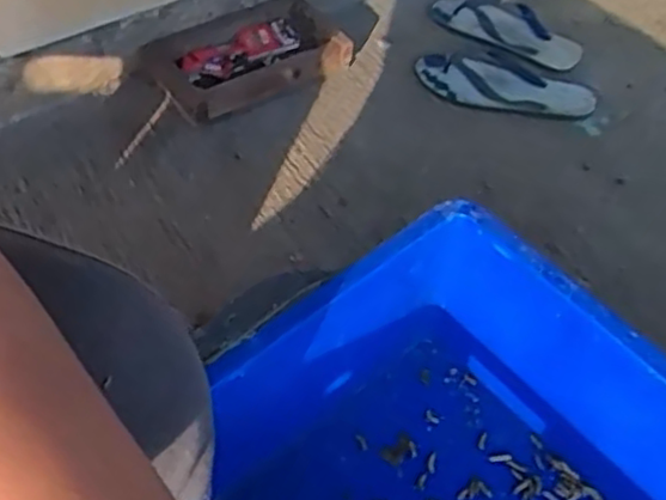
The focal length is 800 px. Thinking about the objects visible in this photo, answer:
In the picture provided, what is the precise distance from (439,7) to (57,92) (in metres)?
0.650

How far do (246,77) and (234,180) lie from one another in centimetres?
16.7

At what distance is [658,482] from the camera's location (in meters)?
0.651

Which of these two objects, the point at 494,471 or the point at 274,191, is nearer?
the point at 494,471

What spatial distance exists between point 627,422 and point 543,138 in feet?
2.021

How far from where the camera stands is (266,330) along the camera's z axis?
0.572 meters

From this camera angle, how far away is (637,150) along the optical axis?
1174mm

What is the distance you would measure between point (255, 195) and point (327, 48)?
0.920 ft

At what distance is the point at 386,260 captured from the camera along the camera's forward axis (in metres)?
0.616

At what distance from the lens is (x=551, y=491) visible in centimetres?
70.5

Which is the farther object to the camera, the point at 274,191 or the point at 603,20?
the point at 603,20

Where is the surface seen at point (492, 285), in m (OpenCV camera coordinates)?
(0.133, 0.029, 0.671)

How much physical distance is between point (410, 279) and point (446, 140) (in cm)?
52.1

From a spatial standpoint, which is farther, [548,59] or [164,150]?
[548,59]

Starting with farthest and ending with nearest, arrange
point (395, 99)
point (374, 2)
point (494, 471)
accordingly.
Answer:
1. point (374, 2)
2. point (395, 99)
3. point (494, 471)

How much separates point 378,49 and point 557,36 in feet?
1.012

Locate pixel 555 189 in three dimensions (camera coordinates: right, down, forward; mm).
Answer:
(312, -85, 1126)

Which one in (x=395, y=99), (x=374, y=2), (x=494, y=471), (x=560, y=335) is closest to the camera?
(x=560, y=335)

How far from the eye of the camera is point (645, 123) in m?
1.221

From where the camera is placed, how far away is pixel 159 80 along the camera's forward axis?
44.81 inches

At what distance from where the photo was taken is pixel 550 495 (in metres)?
0.702

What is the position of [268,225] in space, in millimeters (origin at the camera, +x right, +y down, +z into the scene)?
(-84, -32, 1033)

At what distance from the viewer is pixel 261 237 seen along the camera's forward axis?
1.023 metres
